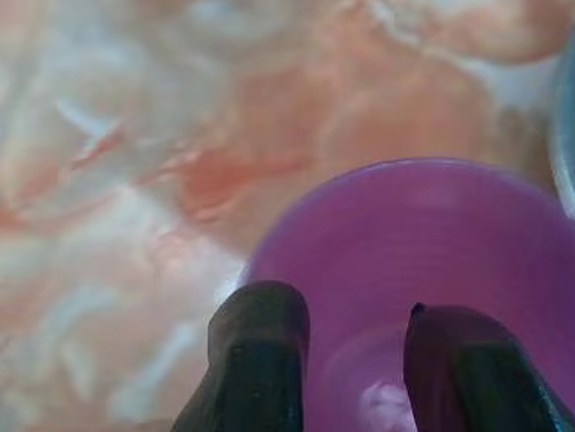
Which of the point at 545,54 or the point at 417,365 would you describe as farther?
the point at 545,54

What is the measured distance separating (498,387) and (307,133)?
0.608ft

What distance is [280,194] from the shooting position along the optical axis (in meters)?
0.234

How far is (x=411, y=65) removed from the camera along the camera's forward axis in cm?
25.5

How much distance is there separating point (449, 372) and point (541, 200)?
9.9 cm

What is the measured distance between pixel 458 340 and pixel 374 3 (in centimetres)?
22.5

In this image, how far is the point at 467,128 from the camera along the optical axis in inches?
9.29

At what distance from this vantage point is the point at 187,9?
0.952 feet

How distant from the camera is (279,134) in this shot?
24.8cm

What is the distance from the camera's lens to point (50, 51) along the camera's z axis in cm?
29.0

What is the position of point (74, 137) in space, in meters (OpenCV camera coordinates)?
(-0.089, -0.032, 0.262)

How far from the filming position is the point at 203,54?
0.275 m

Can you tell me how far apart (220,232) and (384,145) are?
0.071m

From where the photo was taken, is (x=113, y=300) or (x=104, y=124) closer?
(x=113, y=300)

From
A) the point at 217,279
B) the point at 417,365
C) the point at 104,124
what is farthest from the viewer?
the point at 104,124

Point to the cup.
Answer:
(477, 240)

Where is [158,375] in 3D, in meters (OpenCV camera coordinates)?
(-0.043, 0.054, 0.206)

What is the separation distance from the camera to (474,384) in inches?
2.76
